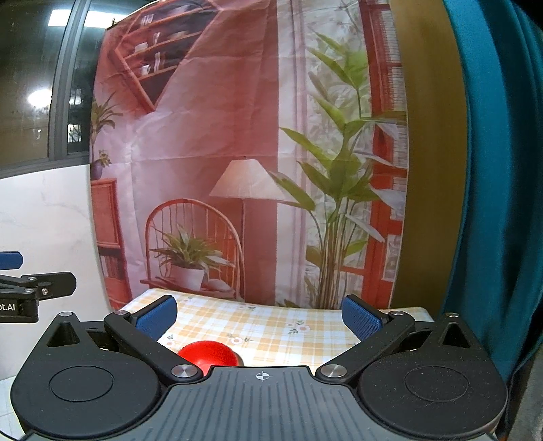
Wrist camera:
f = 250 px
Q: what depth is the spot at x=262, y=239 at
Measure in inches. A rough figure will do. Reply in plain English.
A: Its depth is about 32 inches.
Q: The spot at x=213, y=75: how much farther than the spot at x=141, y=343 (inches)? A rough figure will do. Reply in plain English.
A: Roughly 25 inches.
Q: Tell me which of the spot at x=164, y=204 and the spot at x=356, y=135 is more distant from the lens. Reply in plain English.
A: The spot at x=164, y=204.
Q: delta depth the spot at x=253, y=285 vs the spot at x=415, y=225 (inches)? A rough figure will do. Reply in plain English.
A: About 7 inches.
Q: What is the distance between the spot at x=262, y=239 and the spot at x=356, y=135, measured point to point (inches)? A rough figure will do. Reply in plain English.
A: About 17 inches, straight-line.
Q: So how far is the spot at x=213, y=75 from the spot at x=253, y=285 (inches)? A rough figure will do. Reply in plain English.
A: 29 inches or so.
